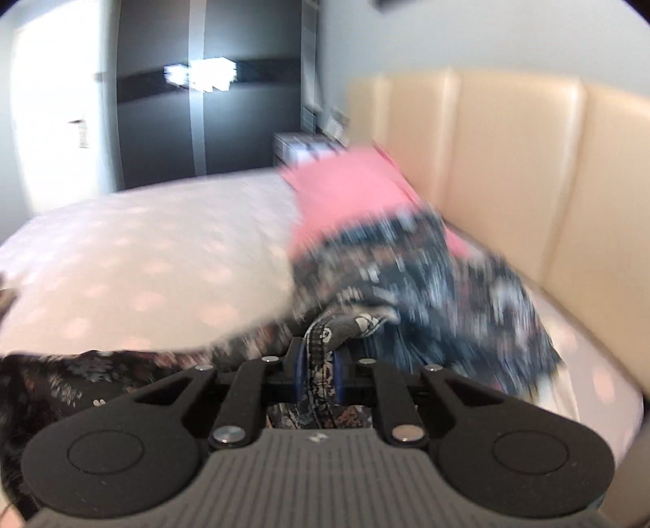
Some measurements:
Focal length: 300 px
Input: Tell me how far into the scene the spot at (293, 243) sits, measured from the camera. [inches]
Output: 31.7in
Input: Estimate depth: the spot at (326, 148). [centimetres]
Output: 170.5cm
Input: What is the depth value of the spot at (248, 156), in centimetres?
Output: 229.7cm
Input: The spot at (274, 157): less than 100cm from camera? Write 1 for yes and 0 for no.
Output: 0
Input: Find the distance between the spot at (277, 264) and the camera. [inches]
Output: 28.2in
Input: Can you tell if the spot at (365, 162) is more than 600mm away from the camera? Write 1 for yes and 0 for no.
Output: 1
